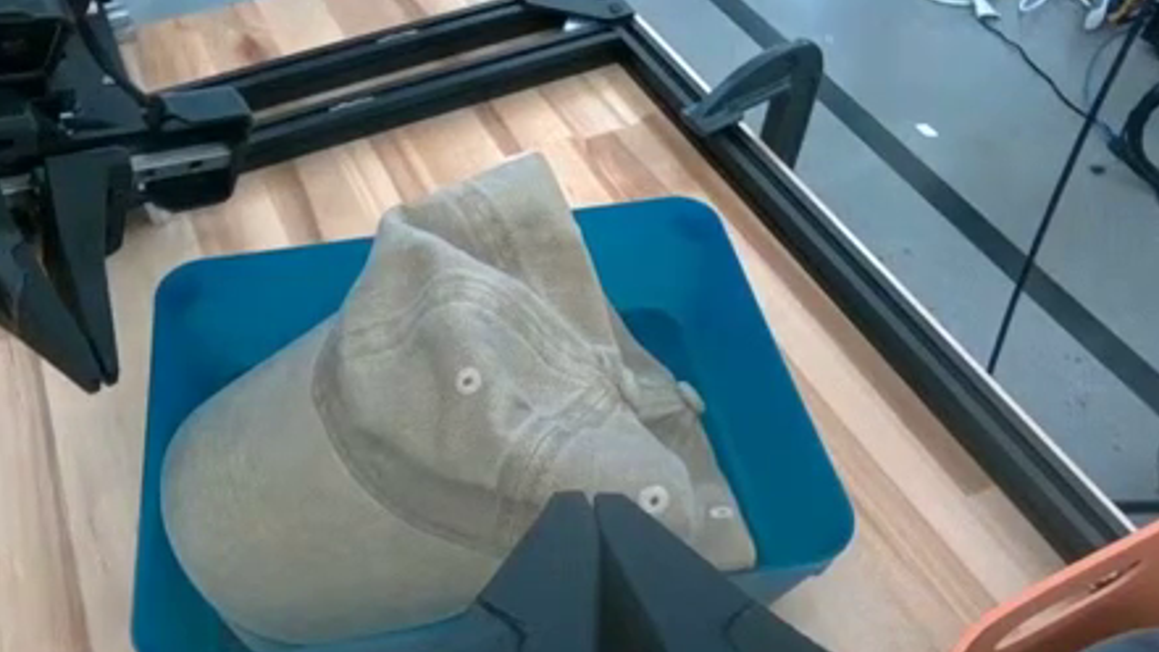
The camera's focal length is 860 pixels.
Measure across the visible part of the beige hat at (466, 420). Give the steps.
True size ≈ 20.1 cm
Edge pixels: (167, 524), (649, 357)
Apparent size = √((649 − 167)² + (524 − 357)²) = 510 px
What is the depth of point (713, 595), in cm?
7.6
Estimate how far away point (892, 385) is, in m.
0.42
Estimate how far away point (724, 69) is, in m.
1.95
